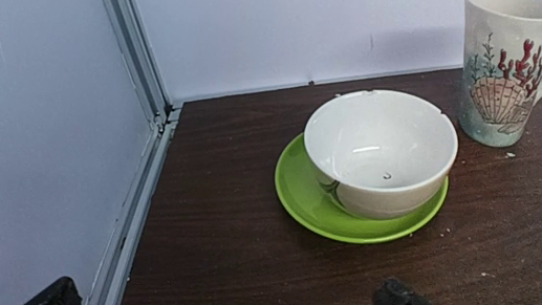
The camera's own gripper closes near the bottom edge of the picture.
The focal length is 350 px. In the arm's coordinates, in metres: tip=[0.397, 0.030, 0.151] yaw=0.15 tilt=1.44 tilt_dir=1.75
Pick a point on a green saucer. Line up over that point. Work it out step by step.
Green saucer: pixel (302, 196)
Going straight down, the gripper lands: below the picture
Gap right in the picture ≈ 0.038 m
Gap up in the picture ≈ 0.159 m
Picture right, in the arm's axes = (cos(yaw), sin(yaw)) = (cos(0.15), sin(0.15)) = (0.989, 0.149)
Picture up, in the arm's axes = (-sin(yaw), cos(yaw)) = (-0.149, 0.989)
Move = gap right · picture right + gap up · picture up = 0.038 · (0.989, 0.149) + 0.159 · (-0.149, 0.989) = (0.014, 0.163) m
Goal = tip + move = (0.397, 0.030) + (0.014, 0.163) = (0.411, 0.193) m
Length of the move = √(0.014² + 0.163²) = 0.164 m
Lined up before the move (within 0.02 m)? 0.164 ≥ 0.02, so no
